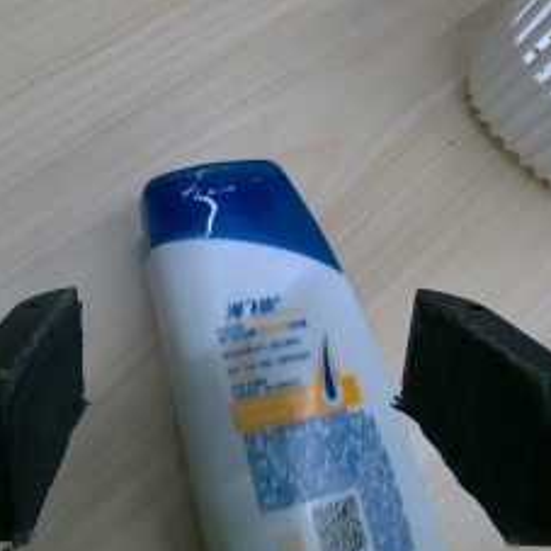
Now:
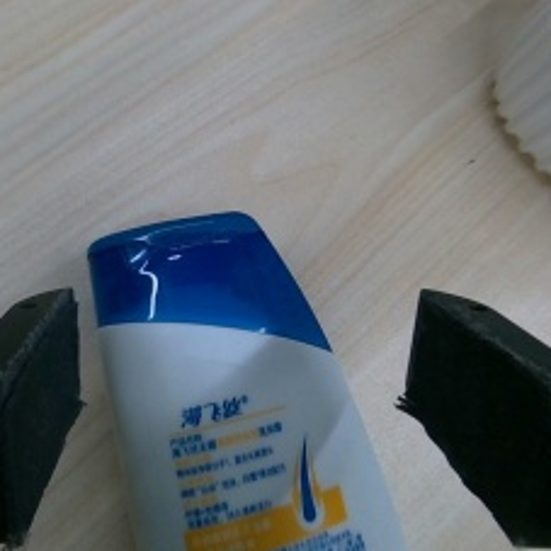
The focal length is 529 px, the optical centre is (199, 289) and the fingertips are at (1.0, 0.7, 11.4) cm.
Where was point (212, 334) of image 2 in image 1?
[253, 248]
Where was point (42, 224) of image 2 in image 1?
[94, 182]
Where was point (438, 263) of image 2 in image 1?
[426, 223]
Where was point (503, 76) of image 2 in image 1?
[475, 73]
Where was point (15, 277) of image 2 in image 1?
[71, 224]
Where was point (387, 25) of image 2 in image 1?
[378, 34]
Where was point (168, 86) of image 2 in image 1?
[199, 75]
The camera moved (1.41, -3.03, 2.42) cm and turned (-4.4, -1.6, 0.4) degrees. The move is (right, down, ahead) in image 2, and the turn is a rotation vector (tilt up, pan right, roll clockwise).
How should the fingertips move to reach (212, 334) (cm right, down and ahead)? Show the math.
In image 1: (253, 248)
Lens distortion: small
With the camera's turn undone = (253, 248) rotated by (4.4, 1.6, -0.4) degrees = (268, 206)
Shift in y = 206 − 334 = -128 px
Pixels from centre = 206 − 289 = -83 px
Depth = (focal length × move down − pixels from centre × move ahead) ÷ shift = (529 × (-3.03) − (-83) × 2.42) ÷ (-128) = (-1602.87 − (-200.86)) ÷ (-128) = -1402.01 ÷ (-128) = 11.0 cm
Right of the camera = (x − centre x) × depth ÷ focal length = (212 − 199) × 11.0 ÷ 529 = 0.3 cm
Down from the camera = (y − centre y) × depth ÷ focal length = (334 − 289) × 11.0 ÷ 529 = 0.9 cm
Offset = (right, down, depth) − fingertips = (0.3, 0.9, 11.0) − (1.0, 0.7, 11.4) = (-0.7, 0.2, -0.4) cm
Is that point where the fingertips would close? yes
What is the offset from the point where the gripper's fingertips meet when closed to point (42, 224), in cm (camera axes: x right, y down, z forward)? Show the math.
In image 1: (94, 182)
Lens distortion: small
With the camera's turn undone = (94, 182) rotated by (4.4, 1.6, -0.4) degrees = (107, 140)
Shift in y = 140 − 224 = -84 px
Pixels from centre = 140 − 289 = -149 px
Depth = (focal length × move down − pixels from centre × move ahead) ÷ shift = (529 × (-3.03) − (-149) × 2.42) ÷ (-84) = (-1602.87 − (-360.58)) ÷ (-84) = -1242.29 ÷ (-84) = 14.8 cm
Right of the camera = (x − centre x) × depth ÷ focal length = (42 − 199) × 14.8 ÷ 529 = -4.4 cm
Down from the camera = (y − centre y) × depth ÷ focal length = (224 − 289) × 14.8 ÷ 529 = -1.8 cm
Offset = (right, down, depth) − fingertips = (-4.4, -1.8, 14.8) − (1.0, 0.7, 11.4) = (-5.4, -2.5, 3.4) cm
Is that point where the fingertips would close? no
